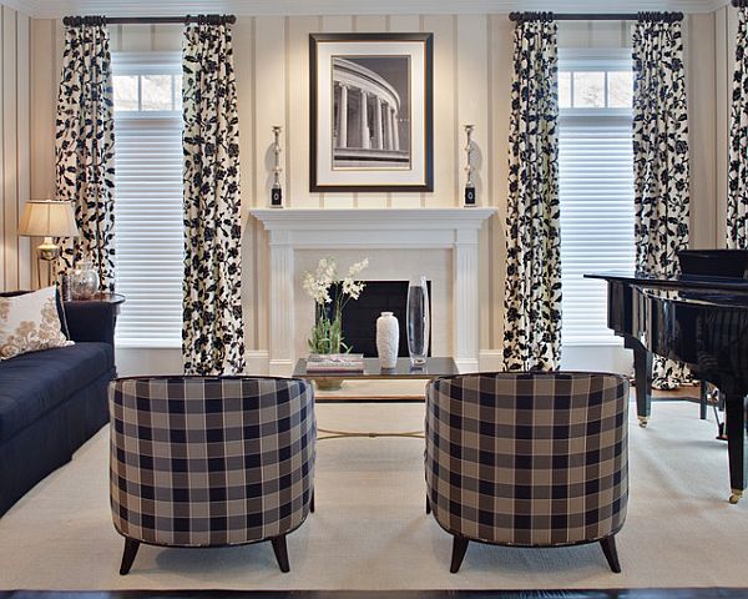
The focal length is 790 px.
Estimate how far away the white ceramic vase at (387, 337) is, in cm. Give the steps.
Edges: (387, 311), (387, 369)
Real size ≈ 32.2 cm
Size in the image = 369 - 311 = 58 px
Depth = focal length · real size / size in the image = 790 · 32.2 / 58 = 438.6 cm
